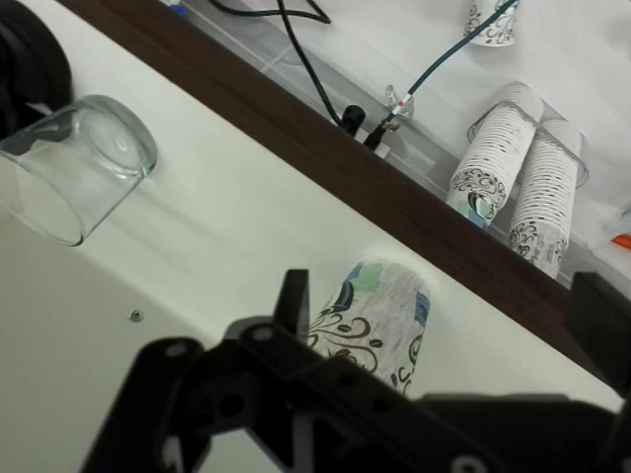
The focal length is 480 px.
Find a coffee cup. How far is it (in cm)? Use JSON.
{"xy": [375, 312], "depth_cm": 29.1}
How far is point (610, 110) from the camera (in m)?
0.858
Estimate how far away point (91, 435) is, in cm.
45.0
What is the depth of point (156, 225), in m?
0.431
